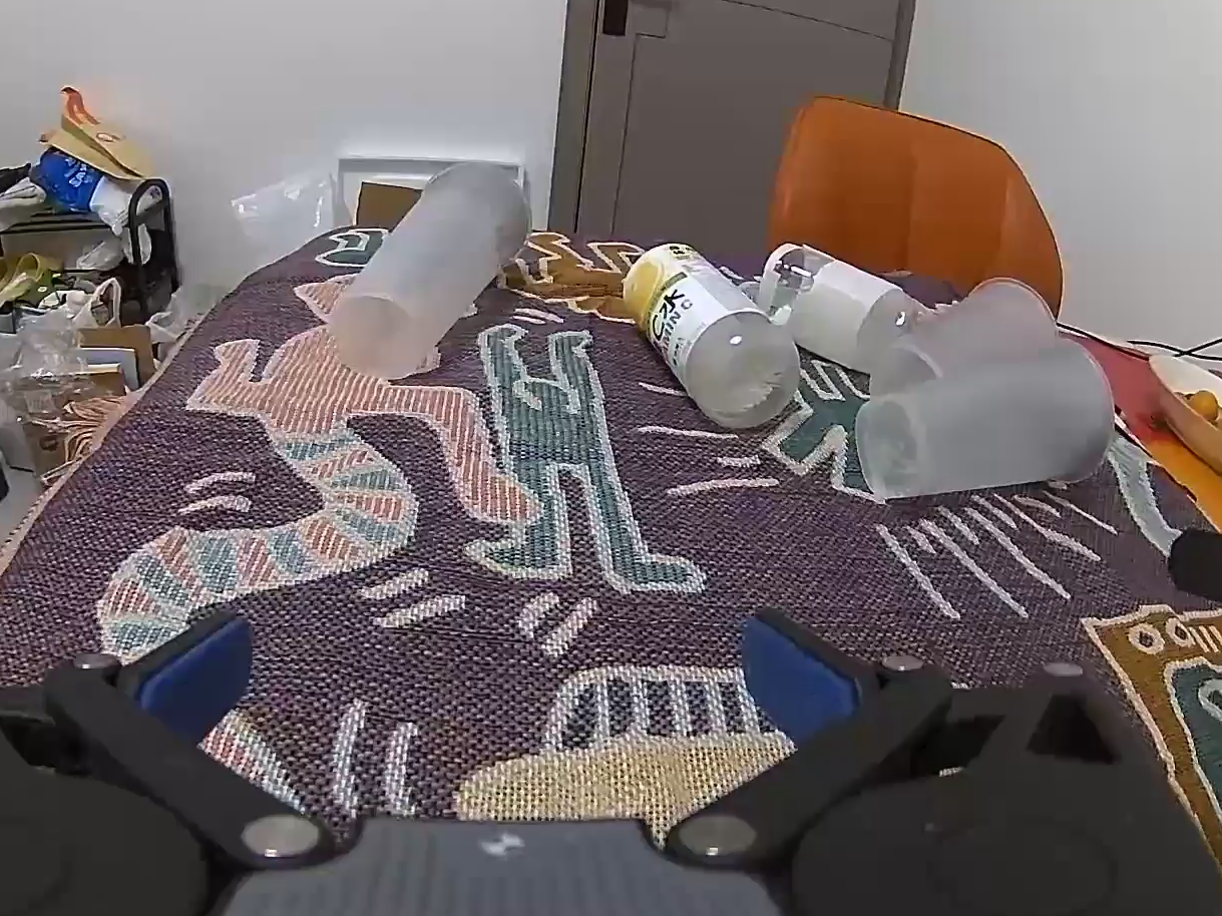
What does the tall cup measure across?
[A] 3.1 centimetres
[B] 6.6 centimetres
B
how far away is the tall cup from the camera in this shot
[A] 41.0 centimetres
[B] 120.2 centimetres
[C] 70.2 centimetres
A
